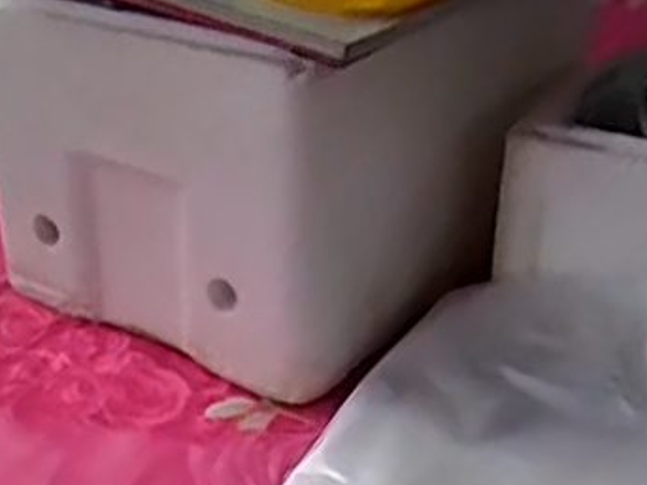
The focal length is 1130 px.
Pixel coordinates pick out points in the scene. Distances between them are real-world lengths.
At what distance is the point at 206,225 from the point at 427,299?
0.17m

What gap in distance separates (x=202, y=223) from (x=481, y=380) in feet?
0.66

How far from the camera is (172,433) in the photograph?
2.316 ft

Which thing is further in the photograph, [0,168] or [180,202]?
[0,168]

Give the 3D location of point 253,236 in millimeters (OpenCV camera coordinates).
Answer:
(-42, -3, 688)

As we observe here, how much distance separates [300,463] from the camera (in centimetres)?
65.6

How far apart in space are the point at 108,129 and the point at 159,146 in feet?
0.14

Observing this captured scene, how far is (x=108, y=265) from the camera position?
779mm

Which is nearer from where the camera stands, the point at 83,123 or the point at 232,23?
the point at 232,23

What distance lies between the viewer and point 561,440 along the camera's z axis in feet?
2.22

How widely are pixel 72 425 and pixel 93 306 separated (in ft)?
0.41

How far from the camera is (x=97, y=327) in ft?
2.65

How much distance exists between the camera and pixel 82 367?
766 mm

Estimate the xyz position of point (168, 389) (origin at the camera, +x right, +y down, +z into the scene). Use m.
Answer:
(-0.103, 0.098, 0.748)

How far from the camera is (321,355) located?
0.72 m

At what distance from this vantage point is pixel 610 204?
0.74 m

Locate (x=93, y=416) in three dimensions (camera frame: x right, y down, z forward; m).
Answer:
(-0.147, 0.111, 0.715)

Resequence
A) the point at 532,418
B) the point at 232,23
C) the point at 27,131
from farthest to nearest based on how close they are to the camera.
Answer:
the point at 27,131
the point at 532,418
the point at 232,23

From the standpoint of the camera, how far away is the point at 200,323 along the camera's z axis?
2.424 ft

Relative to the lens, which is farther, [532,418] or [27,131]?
[27,131]

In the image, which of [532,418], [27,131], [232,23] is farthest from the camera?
[27,131]

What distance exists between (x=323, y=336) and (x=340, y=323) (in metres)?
0.02

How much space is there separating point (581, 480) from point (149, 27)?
0.36 meters
